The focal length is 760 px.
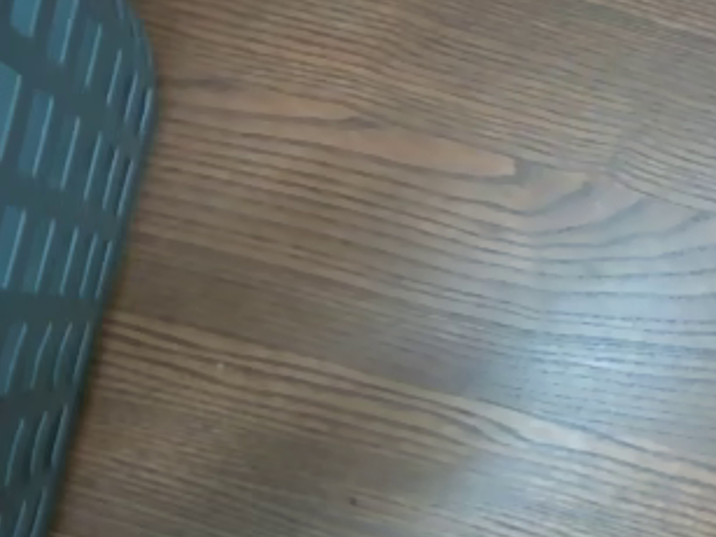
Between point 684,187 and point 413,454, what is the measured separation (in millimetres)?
194

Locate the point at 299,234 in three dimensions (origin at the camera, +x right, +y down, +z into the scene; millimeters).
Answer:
(-27, -16, 390)

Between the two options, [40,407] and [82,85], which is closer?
[82,85]

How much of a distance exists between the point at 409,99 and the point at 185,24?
11.7cm

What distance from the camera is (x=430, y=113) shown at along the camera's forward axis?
1.282ft

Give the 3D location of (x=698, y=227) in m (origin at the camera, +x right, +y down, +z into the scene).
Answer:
(0.175, -0.022, 0.372)

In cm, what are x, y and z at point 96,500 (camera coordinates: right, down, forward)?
(-12.6, 11.5, 38.7)

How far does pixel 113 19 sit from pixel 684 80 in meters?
0.27

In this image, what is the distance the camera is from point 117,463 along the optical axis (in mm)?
388

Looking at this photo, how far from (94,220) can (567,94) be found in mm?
232

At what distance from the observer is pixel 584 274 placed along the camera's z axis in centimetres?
37.4

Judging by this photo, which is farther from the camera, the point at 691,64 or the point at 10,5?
the point at 691,64

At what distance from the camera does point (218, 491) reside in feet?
1.25

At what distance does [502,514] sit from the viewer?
36.5cm

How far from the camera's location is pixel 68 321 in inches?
13.49

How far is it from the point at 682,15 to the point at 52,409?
0.36m

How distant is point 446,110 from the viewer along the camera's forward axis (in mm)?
390

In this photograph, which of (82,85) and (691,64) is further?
(691,64)

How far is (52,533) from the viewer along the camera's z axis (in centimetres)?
38.7

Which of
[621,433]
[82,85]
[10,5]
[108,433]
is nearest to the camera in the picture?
[10,5]

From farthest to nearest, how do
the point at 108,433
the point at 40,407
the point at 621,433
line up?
1. the point at 108,433
2. the point at 621,433
3. the point at 40,407

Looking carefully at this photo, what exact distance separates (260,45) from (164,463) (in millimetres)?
213

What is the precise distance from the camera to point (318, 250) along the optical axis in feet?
1.27
